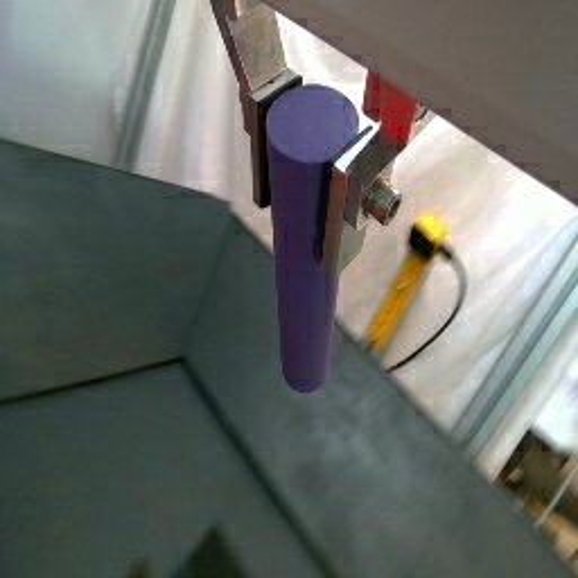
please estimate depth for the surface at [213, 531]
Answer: 34.3 cm.
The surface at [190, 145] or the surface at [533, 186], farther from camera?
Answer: The surface at [190, 145].
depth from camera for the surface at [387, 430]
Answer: 48.0 cm.
